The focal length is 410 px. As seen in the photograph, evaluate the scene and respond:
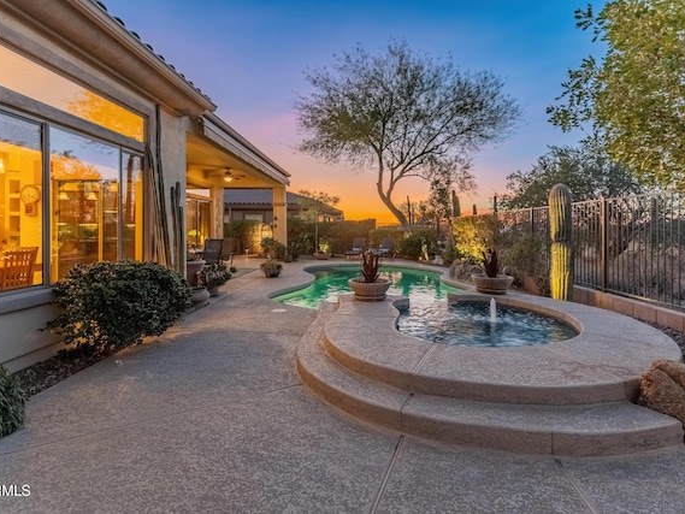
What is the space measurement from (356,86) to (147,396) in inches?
784

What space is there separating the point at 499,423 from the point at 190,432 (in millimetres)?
2335

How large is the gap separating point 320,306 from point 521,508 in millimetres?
5855

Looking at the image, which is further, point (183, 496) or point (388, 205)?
point (388, 205)

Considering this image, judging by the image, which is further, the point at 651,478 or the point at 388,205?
the point at 388,205

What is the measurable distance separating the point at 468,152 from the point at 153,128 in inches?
720

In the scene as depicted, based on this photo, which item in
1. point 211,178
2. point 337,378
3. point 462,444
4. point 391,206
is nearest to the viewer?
point 462,444

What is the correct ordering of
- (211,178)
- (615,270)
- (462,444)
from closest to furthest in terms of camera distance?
(462,444), (615,270), (211,178)

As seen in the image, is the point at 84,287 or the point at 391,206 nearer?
the point at 84,287

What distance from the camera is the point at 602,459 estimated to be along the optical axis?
9.41ft

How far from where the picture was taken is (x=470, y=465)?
2.78 metres

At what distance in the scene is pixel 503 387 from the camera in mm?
3416

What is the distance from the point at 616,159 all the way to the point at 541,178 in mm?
14428

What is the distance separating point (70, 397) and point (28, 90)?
344cm

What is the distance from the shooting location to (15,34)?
4204 millimetres

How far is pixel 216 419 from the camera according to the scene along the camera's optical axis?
3332mm

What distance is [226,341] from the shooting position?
18.7 feet

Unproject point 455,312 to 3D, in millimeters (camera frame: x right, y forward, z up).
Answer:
(2097, 7626, -1028)

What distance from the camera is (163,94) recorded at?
22.6ft

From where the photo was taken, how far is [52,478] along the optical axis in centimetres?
251

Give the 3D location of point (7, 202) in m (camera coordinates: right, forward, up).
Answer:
(-3.80, 4.49, 0.62)

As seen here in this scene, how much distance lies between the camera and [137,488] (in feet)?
7.97

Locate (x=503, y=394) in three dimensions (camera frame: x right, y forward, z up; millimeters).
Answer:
(1332, 3408, -1135)
